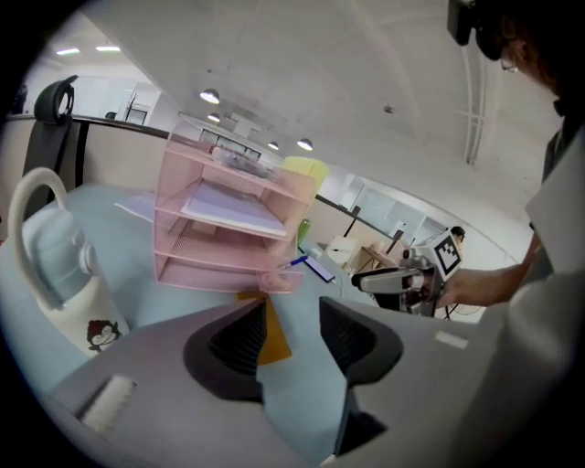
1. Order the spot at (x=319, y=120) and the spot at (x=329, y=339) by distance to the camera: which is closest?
The spot at (x=329, y=339).
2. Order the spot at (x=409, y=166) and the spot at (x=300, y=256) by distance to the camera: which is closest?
The spot at (x=300, y=256).
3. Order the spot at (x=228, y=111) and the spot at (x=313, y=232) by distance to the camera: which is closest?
The spot at (x=313, y=232).
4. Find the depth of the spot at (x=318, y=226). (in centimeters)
Roughly 99.5 cm.
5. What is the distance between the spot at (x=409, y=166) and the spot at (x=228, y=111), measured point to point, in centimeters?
Roughly 672.8 cm.
